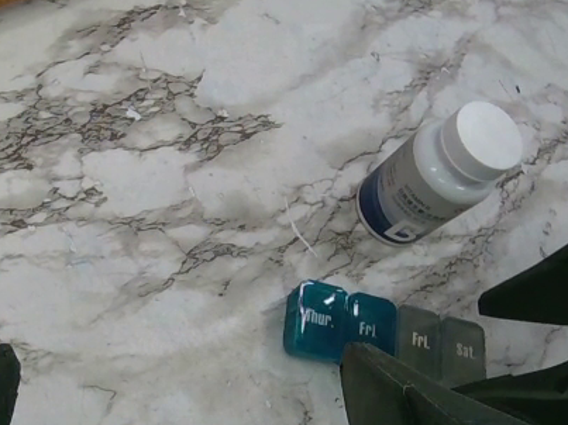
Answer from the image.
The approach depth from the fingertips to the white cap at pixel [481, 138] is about 14.1 centimetres.
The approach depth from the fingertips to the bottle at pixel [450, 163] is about 13.7 centimetres.
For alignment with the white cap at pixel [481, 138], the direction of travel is right.
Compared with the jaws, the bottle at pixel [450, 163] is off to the right.
